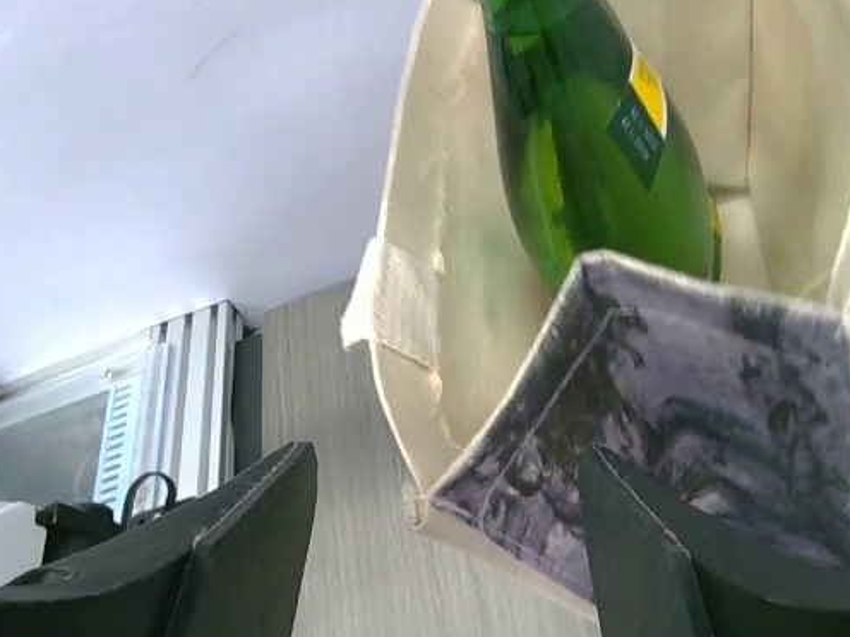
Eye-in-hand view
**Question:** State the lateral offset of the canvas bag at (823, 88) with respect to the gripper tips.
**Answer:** That's 177 mm to the right.

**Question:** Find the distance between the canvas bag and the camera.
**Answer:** Close to 319 mm.

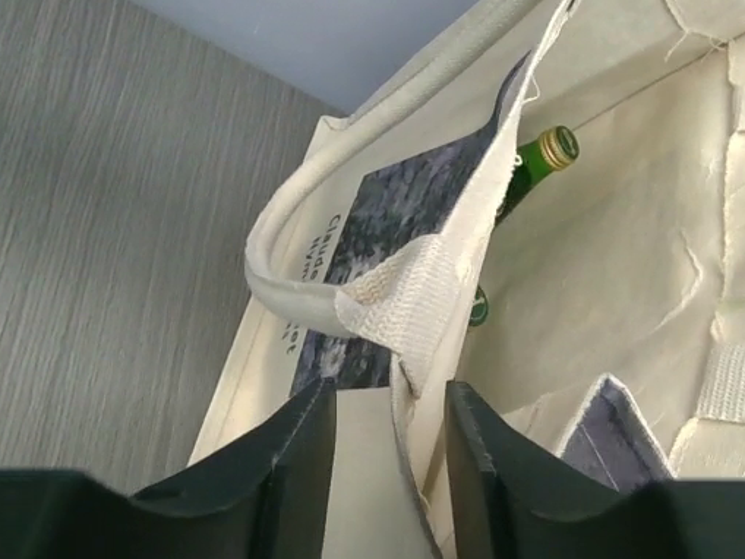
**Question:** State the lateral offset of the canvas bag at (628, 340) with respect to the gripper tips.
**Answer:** That's 126 mm to the right.

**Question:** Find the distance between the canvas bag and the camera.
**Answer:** Close to 307 mm.

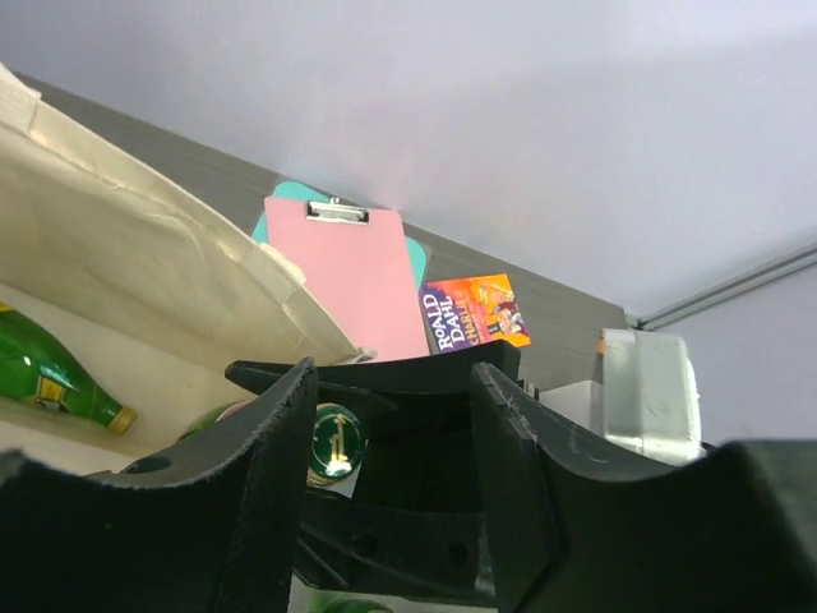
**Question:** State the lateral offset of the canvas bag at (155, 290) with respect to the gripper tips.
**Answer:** That's 222 mm to the left.

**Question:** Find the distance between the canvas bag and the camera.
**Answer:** Close to 444 mm.

